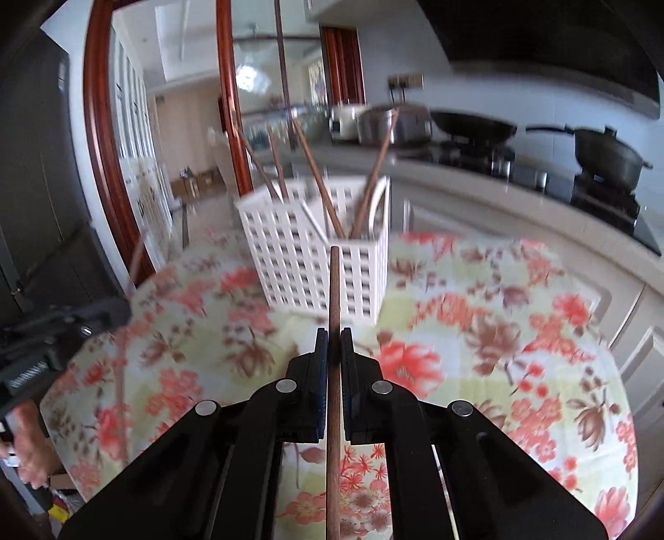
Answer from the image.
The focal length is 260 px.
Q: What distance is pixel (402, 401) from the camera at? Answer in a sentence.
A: Relative to the camera, pixel (402, 401) sits at a depth of 7.1 centimetres.
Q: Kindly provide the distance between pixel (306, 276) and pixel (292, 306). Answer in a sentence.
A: Taking depth into account, pixel (306, 276) and pixel (292, 306) are 5.7 centimetres apart.
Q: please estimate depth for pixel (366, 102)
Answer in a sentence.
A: In this image, the depth of pixel (366, 102) is roughly 137.2 centimetres.
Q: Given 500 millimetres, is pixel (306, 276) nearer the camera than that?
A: Yes
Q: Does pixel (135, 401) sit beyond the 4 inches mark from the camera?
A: Yes
